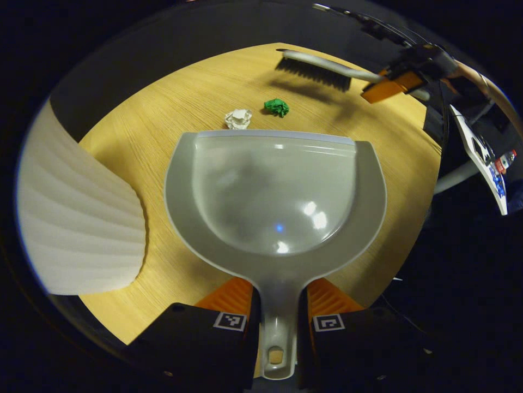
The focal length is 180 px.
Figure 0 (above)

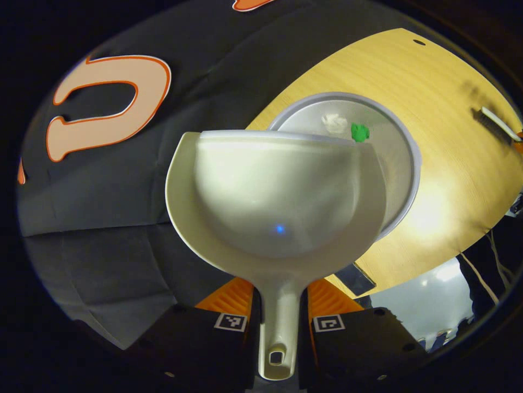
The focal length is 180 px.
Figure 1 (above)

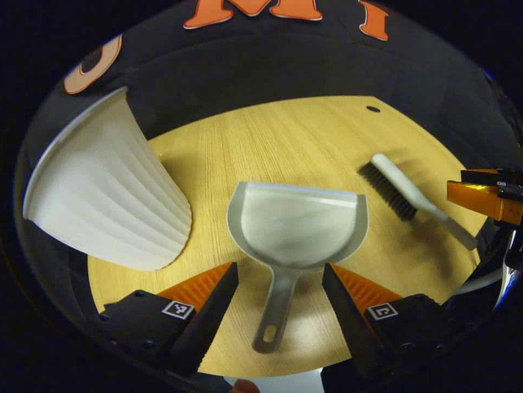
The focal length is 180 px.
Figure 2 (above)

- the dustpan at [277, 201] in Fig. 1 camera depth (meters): 0.149
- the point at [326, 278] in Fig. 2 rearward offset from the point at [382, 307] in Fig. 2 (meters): 0.067
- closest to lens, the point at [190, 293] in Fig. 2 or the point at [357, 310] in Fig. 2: point at [357, 310] in Fig. 2
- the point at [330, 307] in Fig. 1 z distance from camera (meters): 0.074
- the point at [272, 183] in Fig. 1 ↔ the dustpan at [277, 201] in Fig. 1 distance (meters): 0.019
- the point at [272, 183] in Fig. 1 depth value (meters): 0.148
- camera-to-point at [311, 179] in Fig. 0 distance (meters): 0.148
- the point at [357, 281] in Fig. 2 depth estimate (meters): 0.095
